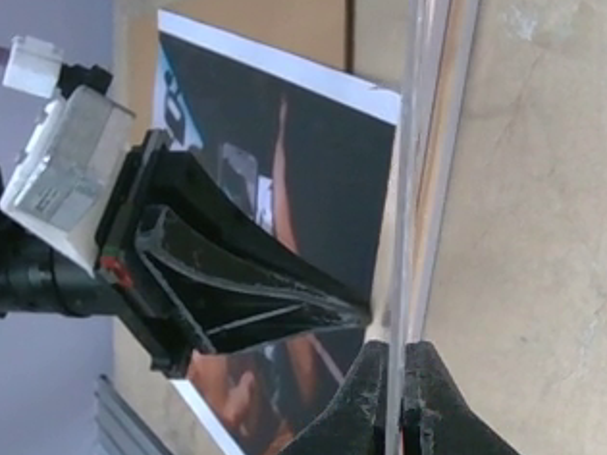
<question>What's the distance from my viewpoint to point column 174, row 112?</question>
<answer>The camera is 71.8 centimetres from point column 174, row 112.</answer>
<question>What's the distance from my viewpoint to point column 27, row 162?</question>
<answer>The camera is 32.0 centimetres from point column 27, row 162.</answer>
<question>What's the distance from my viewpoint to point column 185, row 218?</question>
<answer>The camera is 38.4 centimetres from point column 185, row 218.</answer>
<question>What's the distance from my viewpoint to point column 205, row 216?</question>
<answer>The camera is 38.5 centimetres from point column 205, row 216.</answer>
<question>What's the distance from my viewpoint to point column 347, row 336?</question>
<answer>The camera is 46.8 centimetres from point column 347, row 336.</answer>
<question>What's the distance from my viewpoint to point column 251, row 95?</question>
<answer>The camera is 57.6 centimetres from point column 251, row 95.</answer>
